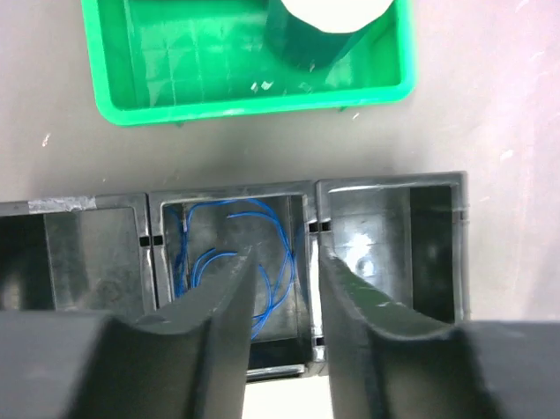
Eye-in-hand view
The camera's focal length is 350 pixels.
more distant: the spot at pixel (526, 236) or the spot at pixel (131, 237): The spot at pixel (526, 236).
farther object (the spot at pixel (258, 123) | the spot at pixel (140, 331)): The spot at pixel (258, 123).
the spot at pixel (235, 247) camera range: 32.8 cm.
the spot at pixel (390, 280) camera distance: 34.7 cm.
